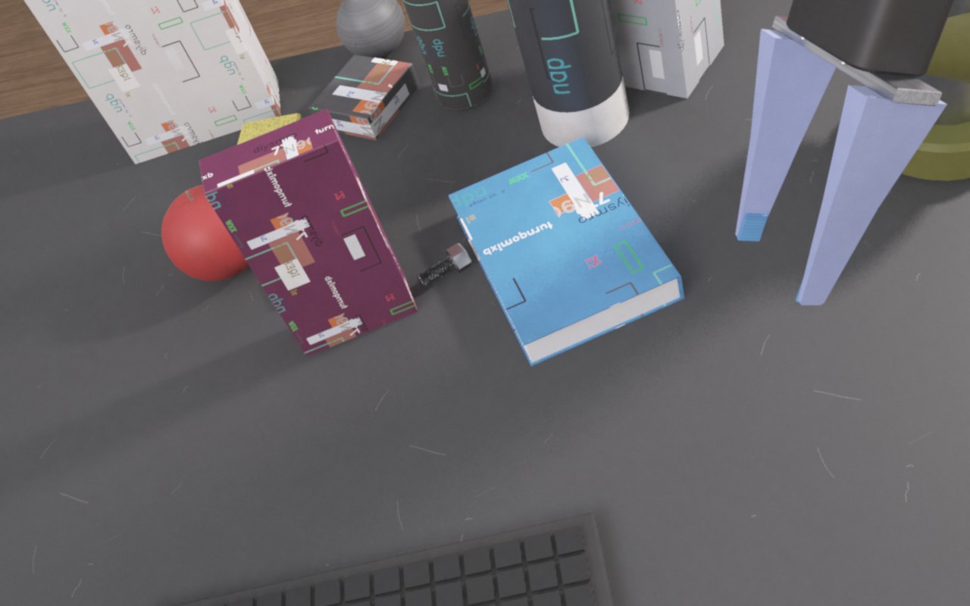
* **the bolt seen at (446, 265) z-depth:** 0.785 meters
* **the spot at pixel (111, 62) observed depth:** 0.913 meters
* **camera range to the book seen at (564, 251):** 0.747 meters
* **depth at the box seen at (367, 95):** 0.929 meters
* **distance from camera to the spot at pixel (242, 267):** 0.832 meters
* **the spot at pixel (883, 174) observed depth:** 0.428 meters
